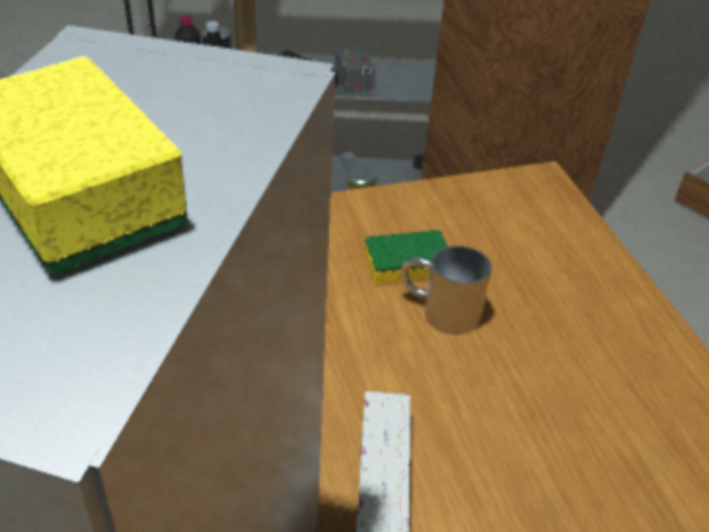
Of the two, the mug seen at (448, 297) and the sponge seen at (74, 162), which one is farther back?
the mug
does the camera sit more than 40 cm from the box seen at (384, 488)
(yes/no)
yes
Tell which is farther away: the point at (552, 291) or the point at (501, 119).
the point at (501, 119)
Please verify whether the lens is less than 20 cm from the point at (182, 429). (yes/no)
no
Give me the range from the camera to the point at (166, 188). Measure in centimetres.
35.6 cm
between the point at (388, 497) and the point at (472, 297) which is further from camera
the point at (472, 297)
